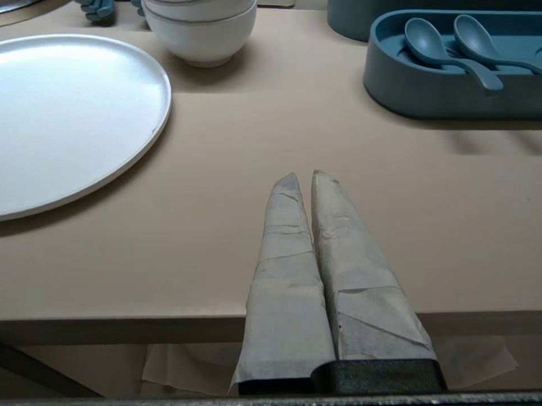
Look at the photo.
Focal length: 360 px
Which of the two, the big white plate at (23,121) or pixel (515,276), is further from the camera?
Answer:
the big white plate at (23,121)
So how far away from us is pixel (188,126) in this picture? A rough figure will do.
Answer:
approximately 33 centimeters
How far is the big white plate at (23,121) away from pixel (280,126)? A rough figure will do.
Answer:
approximately 22 centimeters
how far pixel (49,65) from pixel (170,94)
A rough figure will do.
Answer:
approximately 14 centimeters
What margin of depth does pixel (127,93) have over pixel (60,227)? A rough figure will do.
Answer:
approximately 9 centimeters
